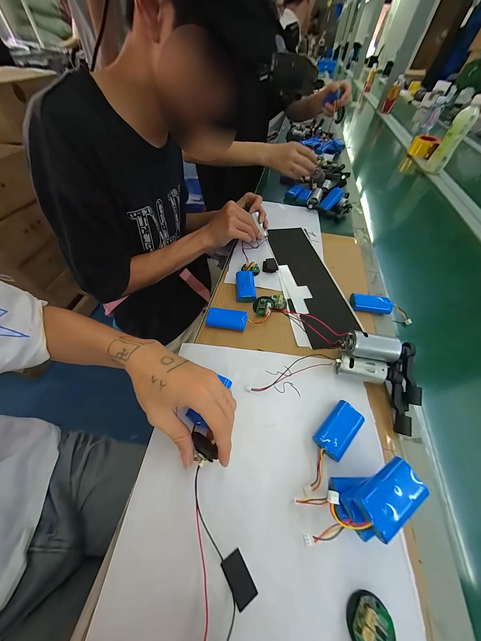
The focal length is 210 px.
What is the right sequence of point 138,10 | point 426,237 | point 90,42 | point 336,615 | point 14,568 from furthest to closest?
point 426,237 > point 90,42 > point 14,568 > point 138,10 > point 336,615

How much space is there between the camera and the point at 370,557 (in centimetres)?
21.3

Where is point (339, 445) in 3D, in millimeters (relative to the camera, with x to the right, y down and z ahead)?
(116, 148, 250)

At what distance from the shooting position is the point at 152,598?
0.192 meters

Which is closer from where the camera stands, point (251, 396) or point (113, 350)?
point (113, 350)

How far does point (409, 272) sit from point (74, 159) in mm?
1591

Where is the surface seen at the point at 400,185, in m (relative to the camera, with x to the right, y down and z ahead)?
(0.855, -0.722, 1.127)

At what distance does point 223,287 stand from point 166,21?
353mm

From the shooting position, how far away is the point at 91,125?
0.283m

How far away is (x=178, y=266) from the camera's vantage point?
45.7 centimetres

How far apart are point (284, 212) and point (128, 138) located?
1.458ft

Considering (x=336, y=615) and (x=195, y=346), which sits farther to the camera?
(x=195, y=346)

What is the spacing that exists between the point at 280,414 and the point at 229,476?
0.095 meters

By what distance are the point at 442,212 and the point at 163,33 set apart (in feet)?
4.102

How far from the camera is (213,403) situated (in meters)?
0.217

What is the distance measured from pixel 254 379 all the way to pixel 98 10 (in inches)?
45.35

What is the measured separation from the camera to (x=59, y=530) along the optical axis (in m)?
0.310

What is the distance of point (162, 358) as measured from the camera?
239 millimetres

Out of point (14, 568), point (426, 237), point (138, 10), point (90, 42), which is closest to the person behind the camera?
point (138, 10)

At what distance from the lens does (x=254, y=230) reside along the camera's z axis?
1.492 ft

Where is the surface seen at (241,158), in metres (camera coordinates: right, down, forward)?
(0.001, -0.499, 0.644)

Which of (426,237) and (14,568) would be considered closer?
(14,568)

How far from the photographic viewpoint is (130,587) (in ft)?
0.640
